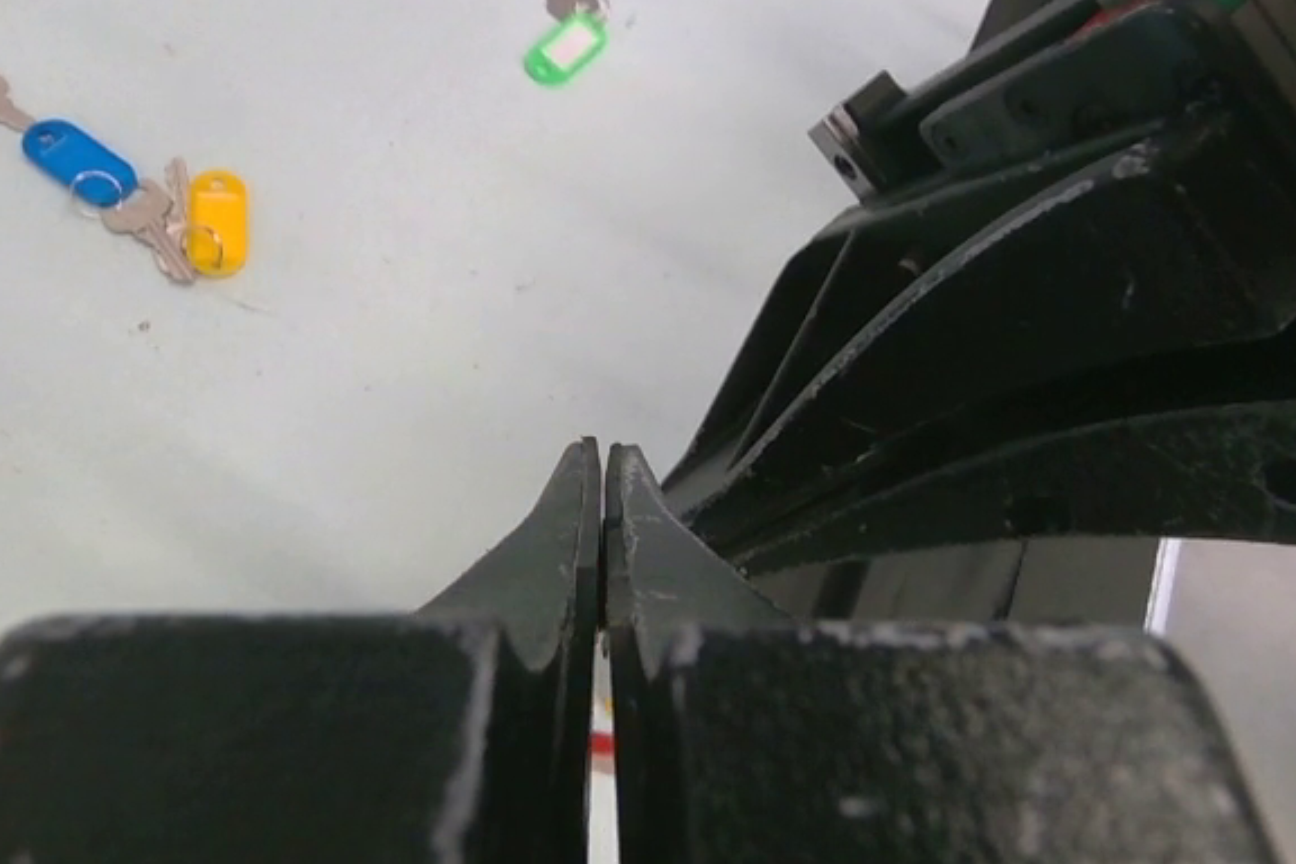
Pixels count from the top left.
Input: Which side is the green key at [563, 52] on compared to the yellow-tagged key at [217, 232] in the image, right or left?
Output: right
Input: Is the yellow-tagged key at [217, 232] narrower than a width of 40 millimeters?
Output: yes
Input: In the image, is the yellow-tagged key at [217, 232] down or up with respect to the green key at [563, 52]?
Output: down
